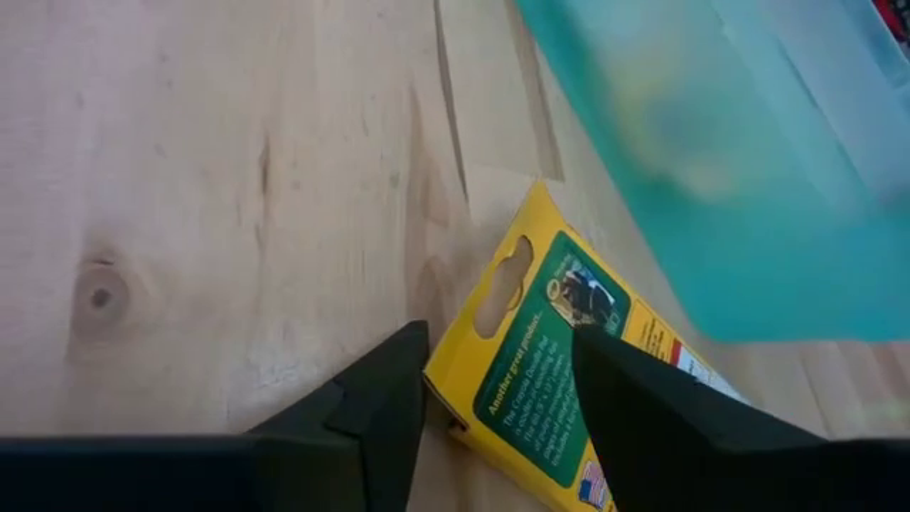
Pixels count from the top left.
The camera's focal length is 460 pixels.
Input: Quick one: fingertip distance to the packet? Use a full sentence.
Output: The distance separating the packet from the fingertips is 13 mm.
